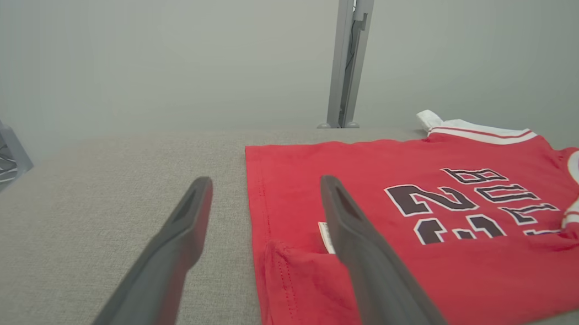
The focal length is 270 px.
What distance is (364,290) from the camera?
0.225 feet

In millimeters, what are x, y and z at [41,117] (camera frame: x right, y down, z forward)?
(-714, -132, 711)

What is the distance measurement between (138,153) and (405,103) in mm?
636

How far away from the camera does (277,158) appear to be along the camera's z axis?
0.331 metres

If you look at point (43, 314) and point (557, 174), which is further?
point (557, 174)

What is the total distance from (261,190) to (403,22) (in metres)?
0.552

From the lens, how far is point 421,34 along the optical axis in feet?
2.039

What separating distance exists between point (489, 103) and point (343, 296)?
0.752 m

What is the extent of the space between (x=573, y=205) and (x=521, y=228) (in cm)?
4.8

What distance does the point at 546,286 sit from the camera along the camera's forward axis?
20.0 centimetres

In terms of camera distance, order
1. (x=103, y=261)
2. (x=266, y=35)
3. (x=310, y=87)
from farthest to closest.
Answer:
(x=310, y=87) > (x=266, y=35) > (x=103, y=261)

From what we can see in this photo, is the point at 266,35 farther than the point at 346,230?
Yes

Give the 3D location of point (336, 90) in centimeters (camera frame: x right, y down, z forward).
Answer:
(11.9, -18.3, 69.1)

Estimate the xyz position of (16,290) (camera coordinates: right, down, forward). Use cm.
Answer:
(-21.8, 10.3, 19.0)

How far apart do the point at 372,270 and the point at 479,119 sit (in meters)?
0.832

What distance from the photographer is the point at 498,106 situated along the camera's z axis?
71.2 cm

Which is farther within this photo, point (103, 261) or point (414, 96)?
point (414, 96)

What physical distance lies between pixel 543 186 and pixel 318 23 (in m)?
0.499

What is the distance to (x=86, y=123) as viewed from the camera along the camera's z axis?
725 millimetres

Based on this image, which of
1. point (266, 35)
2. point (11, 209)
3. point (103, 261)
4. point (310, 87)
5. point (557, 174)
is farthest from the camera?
point (310, 87)

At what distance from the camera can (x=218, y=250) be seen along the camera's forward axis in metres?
0.225

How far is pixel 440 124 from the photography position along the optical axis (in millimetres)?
409

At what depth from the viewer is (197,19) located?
1.926 feet
